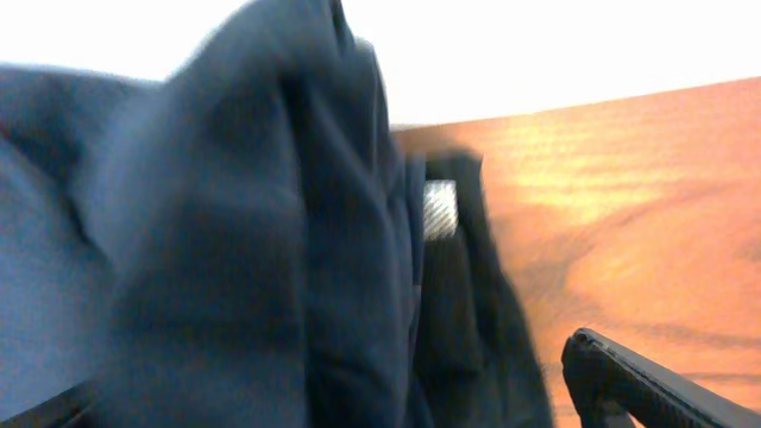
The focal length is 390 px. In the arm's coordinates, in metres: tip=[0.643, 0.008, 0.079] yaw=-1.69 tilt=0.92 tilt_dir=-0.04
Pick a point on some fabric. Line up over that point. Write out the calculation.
Fabric: pixel (477, 366)
Going straight down, the gripper lands at: (399, 376)
Error right in the image ≈ 0.031 m
Error up in the image ≈ 0.002 m
Image right, in the arm's axes = (cos(yaw), sin(yaw)) = (cos(-1.69), sin(-1.69)) = (-0.119, -0.993)
Image up, in the arm's axes = (-sin(yaw), cos(yaw)) = (0.993, -0.119)
Move = error right × image right + error up × image up = 0.031 × (-0.119, -0.993) + 0.002 × (0.993, -0.119) = (-0.002, -0.031) m
New position = tip + move = (0.643, 0.008) + (-0.002, -0.031) = (0.641, -0.023) m
Length of the move = √((-0.002)² + (-0.031)²) = 0.031 m
Already lined up (within 0.02 m)? 0.031 ≥ 0.02, so no
